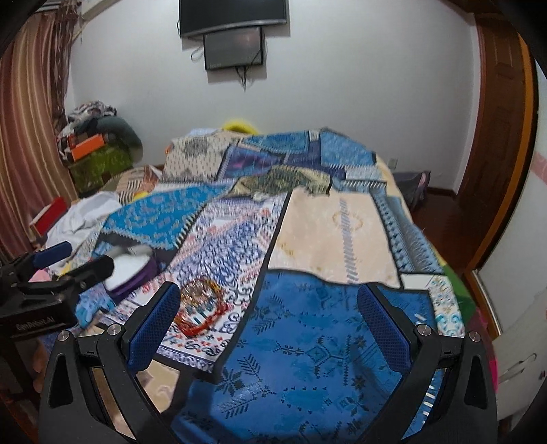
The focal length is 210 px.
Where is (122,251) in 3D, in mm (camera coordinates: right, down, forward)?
(-234, 42, 286)

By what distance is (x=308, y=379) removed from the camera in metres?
0.116

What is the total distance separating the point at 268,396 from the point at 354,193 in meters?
0.401

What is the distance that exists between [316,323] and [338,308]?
0.031 metres

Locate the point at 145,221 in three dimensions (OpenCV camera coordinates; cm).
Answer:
(-24.2, -0.9, 37.5)

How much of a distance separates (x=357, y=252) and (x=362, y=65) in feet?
4.860

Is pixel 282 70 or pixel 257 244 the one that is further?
pixel 282 70

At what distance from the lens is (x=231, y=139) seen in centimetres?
73.9

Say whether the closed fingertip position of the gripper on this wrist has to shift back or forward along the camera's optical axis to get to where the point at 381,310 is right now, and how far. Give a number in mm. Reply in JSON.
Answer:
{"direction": "back", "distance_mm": 47}

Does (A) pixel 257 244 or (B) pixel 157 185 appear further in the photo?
(B) pixel 157 185

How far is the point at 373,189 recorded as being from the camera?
530 millimetres

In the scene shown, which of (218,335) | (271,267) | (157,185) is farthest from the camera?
(157,185)

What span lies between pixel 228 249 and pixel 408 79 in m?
1.734

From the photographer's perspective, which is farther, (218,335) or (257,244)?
(257,244)

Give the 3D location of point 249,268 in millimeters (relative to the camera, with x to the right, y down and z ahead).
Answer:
(-20, 48, 237)

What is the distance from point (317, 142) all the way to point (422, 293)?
696mm

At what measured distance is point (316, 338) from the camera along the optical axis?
0.487 ft

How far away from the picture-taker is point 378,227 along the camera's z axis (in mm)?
308

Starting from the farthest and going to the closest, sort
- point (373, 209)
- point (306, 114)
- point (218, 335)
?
point (306, 114), point (373, 209), point (218, 335)

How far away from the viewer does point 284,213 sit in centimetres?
31.9

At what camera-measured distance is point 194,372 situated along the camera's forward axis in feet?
0.403

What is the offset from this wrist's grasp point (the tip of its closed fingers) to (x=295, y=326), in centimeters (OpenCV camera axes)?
(2.3, 4.7, 3.3)

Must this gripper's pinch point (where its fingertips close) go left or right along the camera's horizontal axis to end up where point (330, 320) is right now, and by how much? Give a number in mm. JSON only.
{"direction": "right", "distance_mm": 55}

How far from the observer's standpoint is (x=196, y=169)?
2.105 ft

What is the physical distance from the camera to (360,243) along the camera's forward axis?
284 millimetres

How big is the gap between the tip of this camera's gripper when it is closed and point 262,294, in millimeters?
83

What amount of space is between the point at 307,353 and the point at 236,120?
61.03 inches
